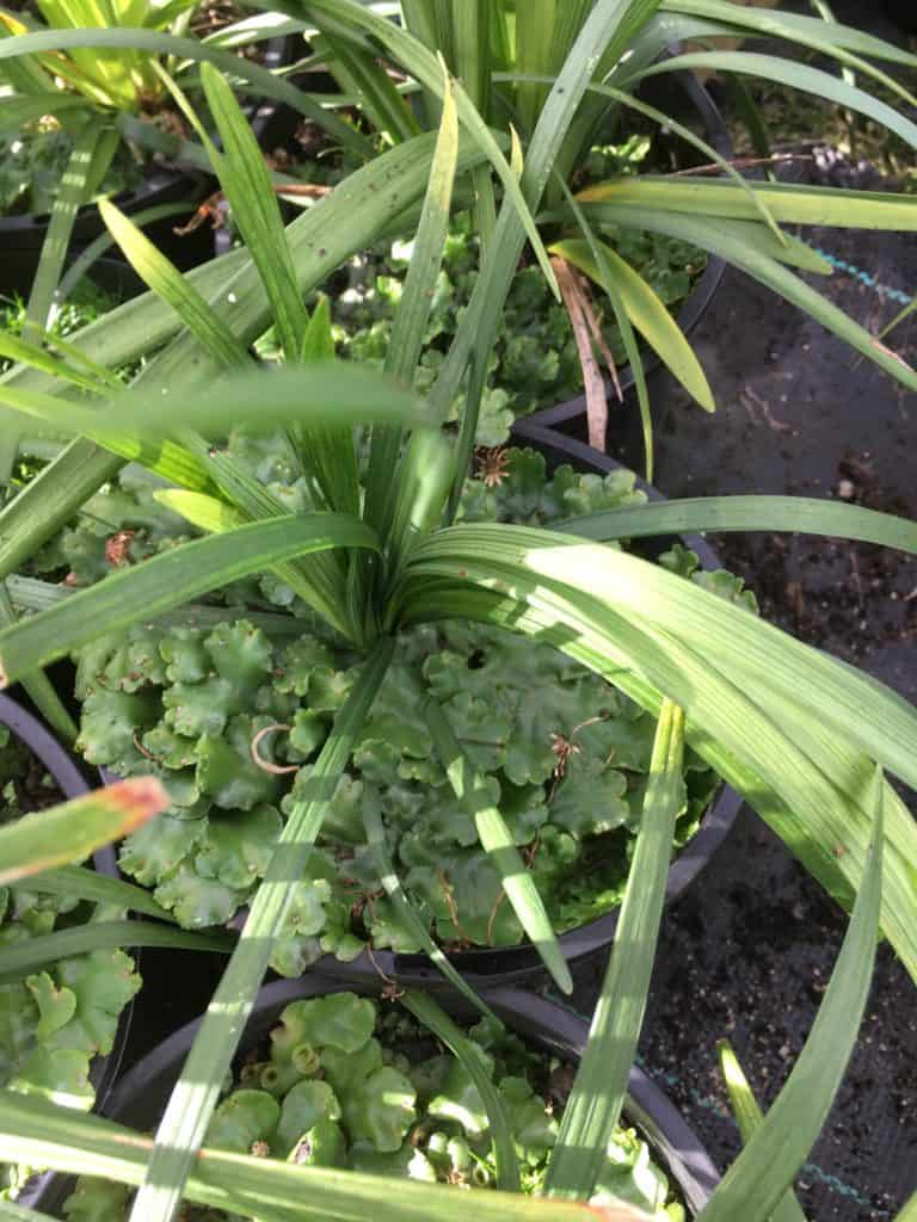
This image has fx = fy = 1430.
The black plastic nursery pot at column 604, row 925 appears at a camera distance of 40.7cm.
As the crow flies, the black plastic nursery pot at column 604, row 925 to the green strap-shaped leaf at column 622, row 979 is 9.9cm.
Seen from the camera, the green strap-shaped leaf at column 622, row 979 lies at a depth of 30.9cm.
